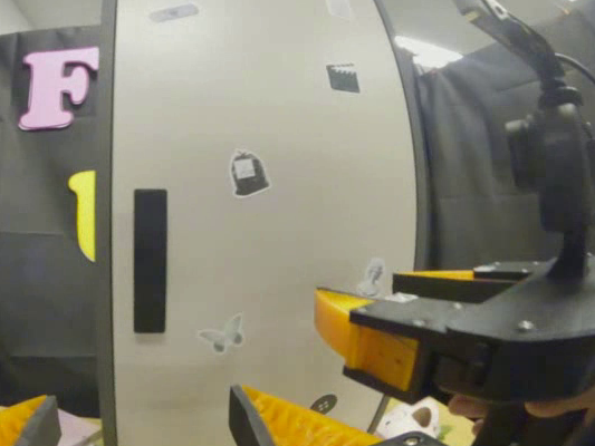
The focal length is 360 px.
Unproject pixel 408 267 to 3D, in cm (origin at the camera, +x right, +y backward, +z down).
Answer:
(15.4, -46.4, 6.4)

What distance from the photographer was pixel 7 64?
2.560 ft

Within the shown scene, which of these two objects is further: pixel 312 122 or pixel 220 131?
pixel 312 122

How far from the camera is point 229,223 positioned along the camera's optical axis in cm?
36.0

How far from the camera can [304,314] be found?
402mm

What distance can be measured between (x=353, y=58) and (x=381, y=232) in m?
0.249

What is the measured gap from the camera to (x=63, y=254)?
2.676 ft

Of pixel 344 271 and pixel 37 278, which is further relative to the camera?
pixel 37 278

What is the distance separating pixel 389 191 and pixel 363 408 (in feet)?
1.121

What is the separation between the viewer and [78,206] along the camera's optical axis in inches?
34.03

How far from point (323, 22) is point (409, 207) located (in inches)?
11.37

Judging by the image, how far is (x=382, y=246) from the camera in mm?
445

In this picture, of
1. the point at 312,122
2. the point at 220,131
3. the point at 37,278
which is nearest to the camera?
the point at 220,131

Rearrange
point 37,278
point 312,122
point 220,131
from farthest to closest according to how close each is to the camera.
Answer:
point 37,278
point 312,122
point 220,131

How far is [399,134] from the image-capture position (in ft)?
1.494

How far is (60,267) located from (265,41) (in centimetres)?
84.3

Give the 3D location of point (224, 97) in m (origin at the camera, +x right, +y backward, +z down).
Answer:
(-0.069, -0.357, -0.152)

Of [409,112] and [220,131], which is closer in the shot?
[220,131]

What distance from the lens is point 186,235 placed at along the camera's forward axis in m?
0.341

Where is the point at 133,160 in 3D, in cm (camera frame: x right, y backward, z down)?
(-15.8, -31.7, -7.2)

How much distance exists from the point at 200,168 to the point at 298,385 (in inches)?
12.48

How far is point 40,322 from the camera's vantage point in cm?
75.5

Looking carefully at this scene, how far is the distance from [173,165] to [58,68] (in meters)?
0.948
